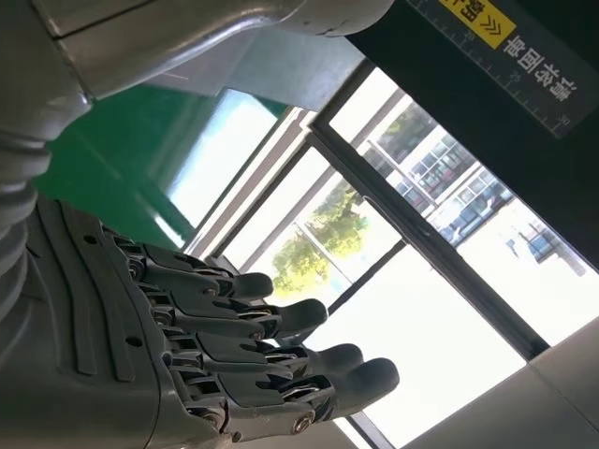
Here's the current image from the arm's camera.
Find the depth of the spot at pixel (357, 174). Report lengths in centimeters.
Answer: about 223.1 centimeters
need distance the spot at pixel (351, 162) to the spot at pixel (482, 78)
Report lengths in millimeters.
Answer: about 1938 millimeters
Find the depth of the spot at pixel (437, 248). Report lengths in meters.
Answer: about 2.116 meters
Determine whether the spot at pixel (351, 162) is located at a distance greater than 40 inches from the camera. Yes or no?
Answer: yes
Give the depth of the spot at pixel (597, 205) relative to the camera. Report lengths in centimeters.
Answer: about 29.9 centimeters
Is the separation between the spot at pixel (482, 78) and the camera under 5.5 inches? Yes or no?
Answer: no
